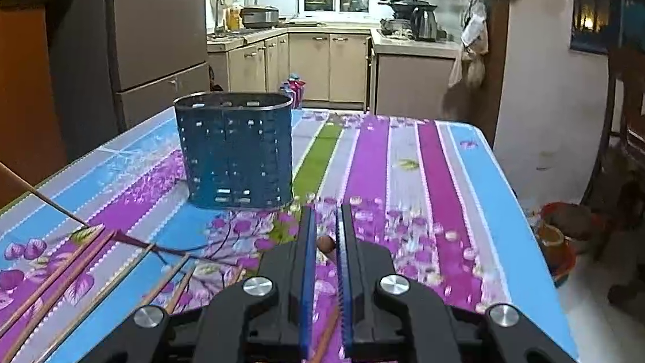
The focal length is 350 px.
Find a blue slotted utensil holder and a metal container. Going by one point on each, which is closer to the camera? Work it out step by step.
Blue slotted utensil holder: at (236, 138), depth ≈ 42.0 cm
Metal container: at (253, 16), depth ≈ 308.8 cm
Comparison: 42.0 < 308.8
Closer to the camera: blue slotted utensil holder
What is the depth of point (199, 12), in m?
1.355
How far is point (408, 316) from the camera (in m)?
0.069
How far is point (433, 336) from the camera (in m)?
0.061
